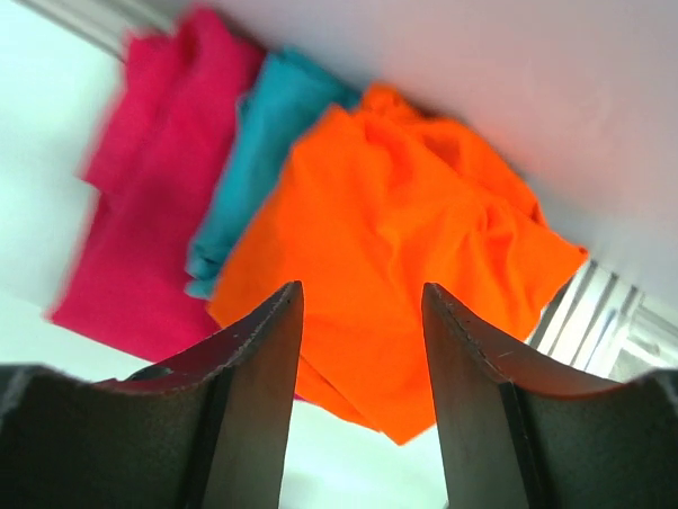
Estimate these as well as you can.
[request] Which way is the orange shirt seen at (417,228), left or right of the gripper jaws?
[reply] right
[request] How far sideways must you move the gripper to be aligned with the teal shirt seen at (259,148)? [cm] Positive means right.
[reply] -6.8
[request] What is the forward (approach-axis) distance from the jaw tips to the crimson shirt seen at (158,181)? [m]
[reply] 0.134
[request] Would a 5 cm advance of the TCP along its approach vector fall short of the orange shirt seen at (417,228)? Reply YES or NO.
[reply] YES
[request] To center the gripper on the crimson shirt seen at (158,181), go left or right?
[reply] left
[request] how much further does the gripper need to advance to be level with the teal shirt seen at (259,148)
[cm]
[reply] 15.4
